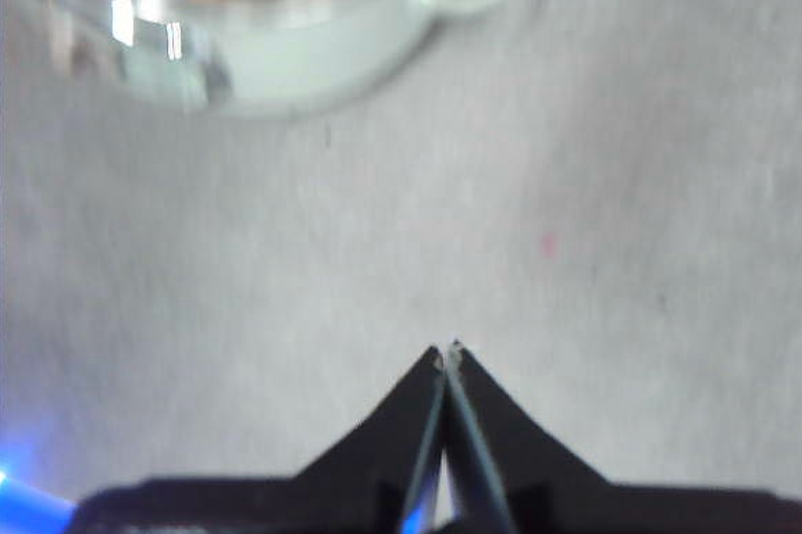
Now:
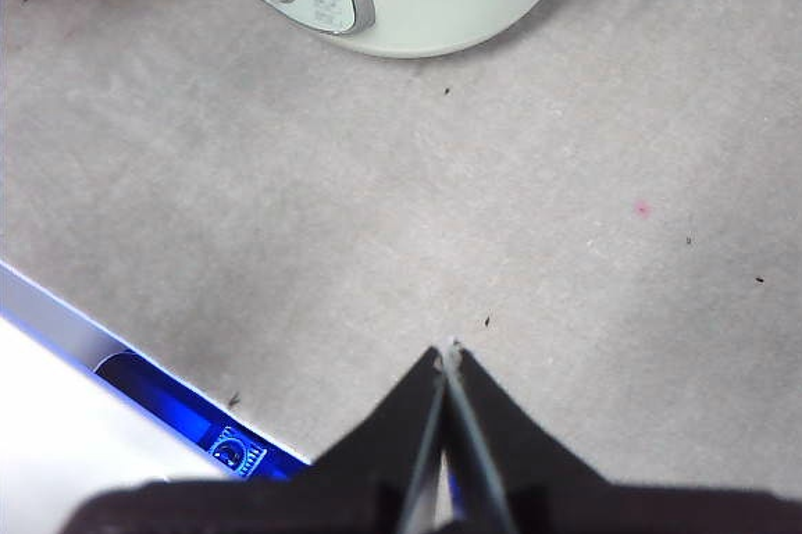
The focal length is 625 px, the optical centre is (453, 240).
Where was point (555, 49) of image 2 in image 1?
[443, 78]
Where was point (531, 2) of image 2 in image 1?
[414, 36]
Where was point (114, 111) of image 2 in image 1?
out of view
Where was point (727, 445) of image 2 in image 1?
[645, 476]
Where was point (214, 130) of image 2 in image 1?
[54, 215]
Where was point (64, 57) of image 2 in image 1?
out of view
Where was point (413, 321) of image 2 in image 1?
[322, 407]
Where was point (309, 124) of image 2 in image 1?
[171, 195]
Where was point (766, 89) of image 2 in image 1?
[660, 105]
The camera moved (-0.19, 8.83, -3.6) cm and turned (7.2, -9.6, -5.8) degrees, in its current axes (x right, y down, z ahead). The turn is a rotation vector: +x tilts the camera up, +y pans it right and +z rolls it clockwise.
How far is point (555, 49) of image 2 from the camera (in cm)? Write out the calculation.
Same point in image 1: (443, 78)
Lens distortion: small
With the camera's turn undone = (443, 78) rotated by (-7.2, 9.6, 5.8) degrees = (560, 163)
Disparity in y = 163 - 49 = 114 px
Pixels from centre = 163 - 240 = -77 px
Depth = (focal length * move down - pixels from centre * move ahead) / disparity = (625 * 8.83 - (-77) * (-3.6)) / 114 = (5518.75 - 277.2) / 114 = 5241.55 / 114 = 46.0 cm
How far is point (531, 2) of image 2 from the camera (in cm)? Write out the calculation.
Same point in image 1: (414, 36)
Lens distortion: small
With the camera's turn undone = (414, 36) rotated by (-7.2, 9.6, 5.8) degrees = (535, 121)
Disparity in y = 121 - 2 = 119 px
Pixels from centre = 121 - 240 = -119 px
Depth = (focal length * move down - pixels from centre * move ahead) / disparity = (625 * 8.83 - (-119) * (-3.6)) / 119 = (5518.75 - 428.4) / 119 = 5090.35 / 119 = 42.8 cm
